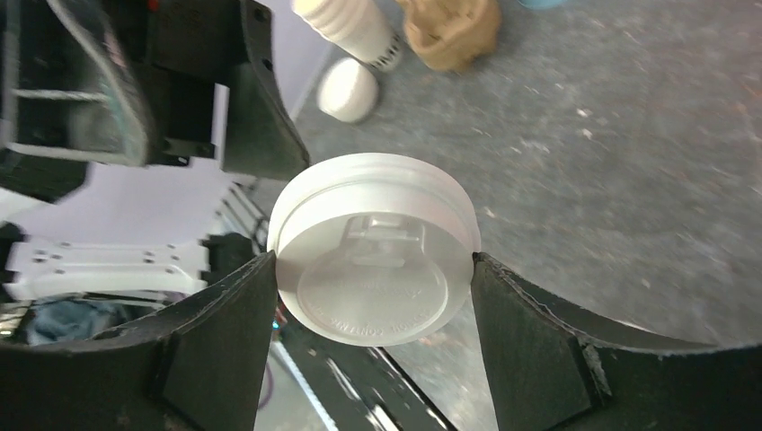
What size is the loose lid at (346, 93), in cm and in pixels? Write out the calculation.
True size ~ 8.8 cm
Endpoints: (333, 116), (364, 65)
Size in pixels = sqrt((364 - 333)**2 + (116 - 65)**2) = 60 px
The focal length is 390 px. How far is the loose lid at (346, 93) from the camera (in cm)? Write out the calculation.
Depth = focal length * true size / size in pixels = 390 * 8.8 / 60 = 57.2 cm
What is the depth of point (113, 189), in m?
0.70
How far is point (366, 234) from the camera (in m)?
0.13
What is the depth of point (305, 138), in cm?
71.3
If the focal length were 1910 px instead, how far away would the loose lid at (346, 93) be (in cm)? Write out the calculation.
Depth = focal length * true size / size in pixels = 1910 * 8.8 / 60 = 280.1 cm
